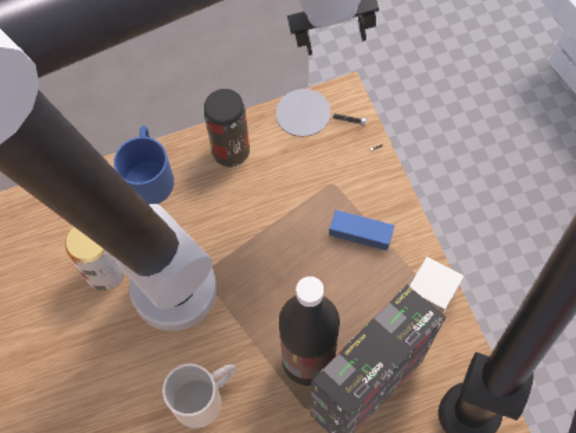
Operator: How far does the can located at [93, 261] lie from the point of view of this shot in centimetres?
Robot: 111 cm
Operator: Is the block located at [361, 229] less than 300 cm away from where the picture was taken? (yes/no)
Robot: yes
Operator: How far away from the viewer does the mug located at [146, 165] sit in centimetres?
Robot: 130 cm
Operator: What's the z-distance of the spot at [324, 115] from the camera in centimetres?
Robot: 134 cm
